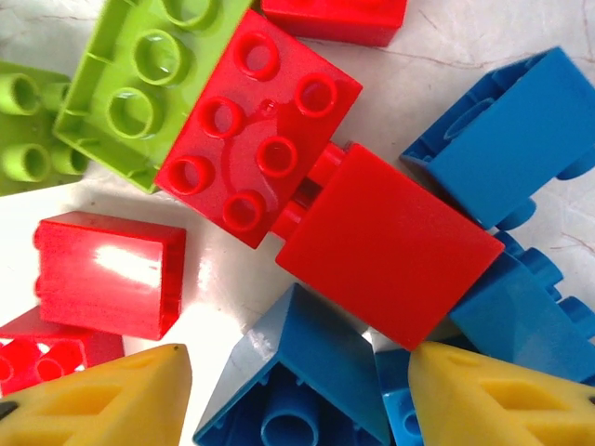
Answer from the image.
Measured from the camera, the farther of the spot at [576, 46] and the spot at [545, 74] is the spot at [576, 46].
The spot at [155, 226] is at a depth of 0.113 metres.
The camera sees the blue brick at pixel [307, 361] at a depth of 0.081 metres.
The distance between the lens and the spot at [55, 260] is 0.105 metres.
